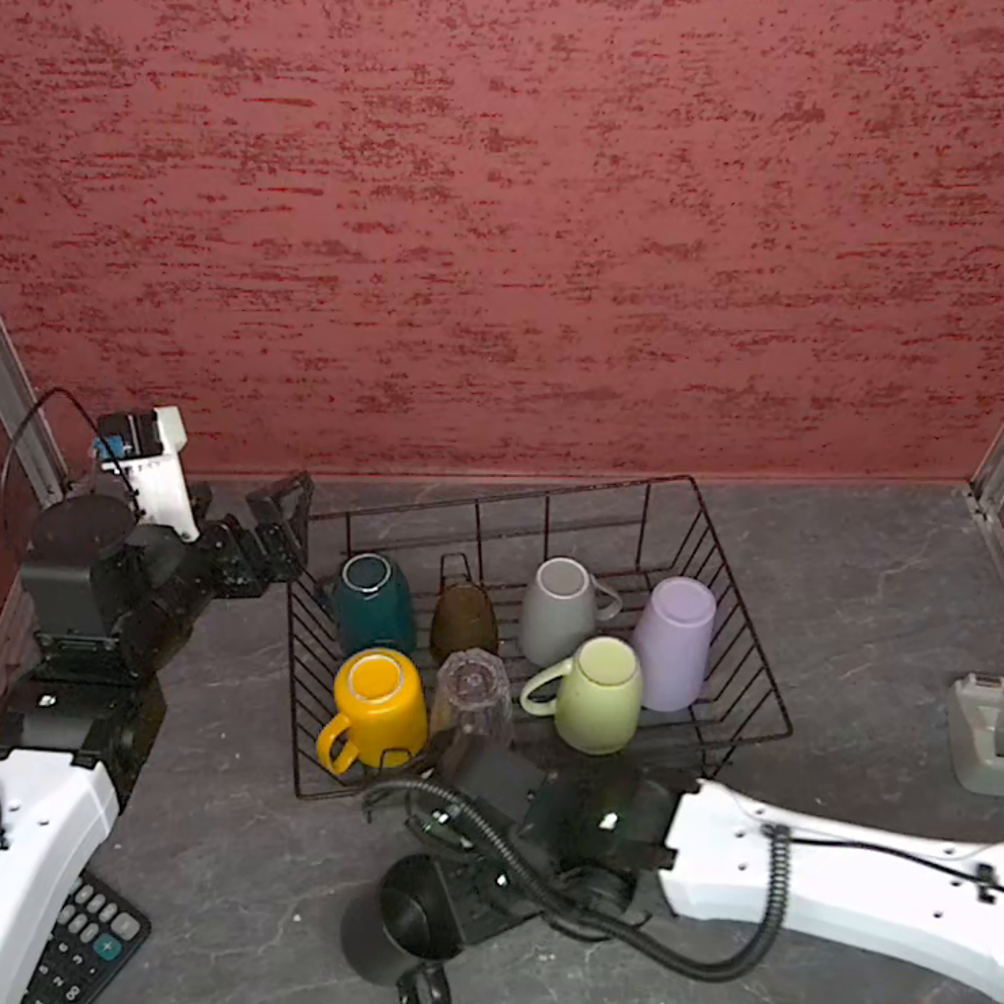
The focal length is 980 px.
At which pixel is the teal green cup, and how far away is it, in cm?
(371, 601), 95.1 cm
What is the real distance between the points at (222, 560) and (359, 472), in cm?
61.0
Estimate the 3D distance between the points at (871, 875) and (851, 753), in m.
0.554
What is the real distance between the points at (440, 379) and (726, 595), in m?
0.416
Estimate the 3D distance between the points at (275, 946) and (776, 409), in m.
0.820
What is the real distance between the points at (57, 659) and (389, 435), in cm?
69.0
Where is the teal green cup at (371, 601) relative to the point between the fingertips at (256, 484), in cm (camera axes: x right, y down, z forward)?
6.8, 9.5, 19.2
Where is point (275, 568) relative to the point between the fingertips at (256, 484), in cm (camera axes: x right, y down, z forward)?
2.8, 6.6, -6.5
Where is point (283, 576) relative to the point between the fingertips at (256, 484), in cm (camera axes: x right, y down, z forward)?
3.3, 7.1, -6.2
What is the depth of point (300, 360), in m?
1.130
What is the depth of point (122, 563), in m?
0.567
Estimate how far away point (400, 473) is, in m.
1.277
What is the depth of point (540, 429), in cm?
121.2
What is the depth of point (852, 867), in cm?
49.2
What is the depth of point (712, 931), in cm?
88.6
